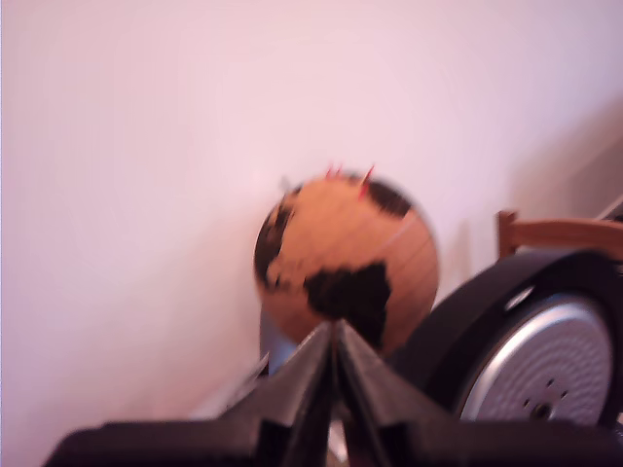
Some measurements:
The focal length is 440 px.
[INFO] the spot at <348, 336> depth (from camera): 4.6 in
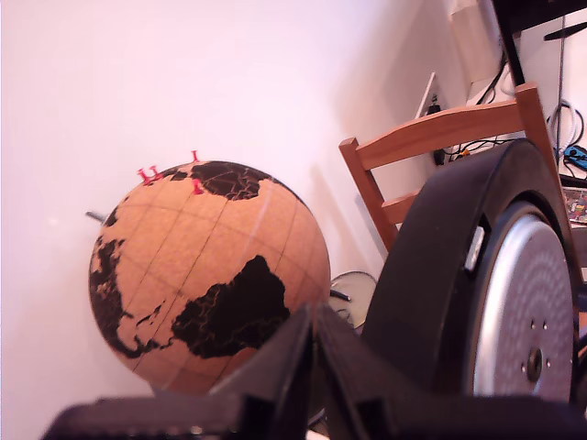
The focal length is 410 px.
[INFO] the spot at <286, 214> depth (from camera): 15.5 in
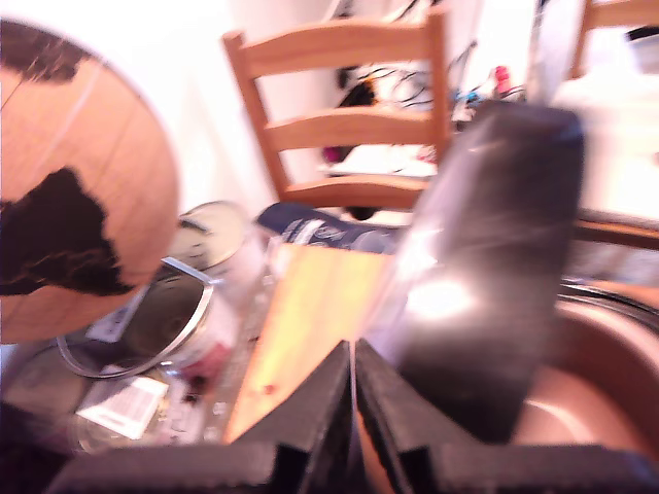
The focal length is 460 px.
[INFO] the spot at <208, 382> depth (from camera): 19.5 in
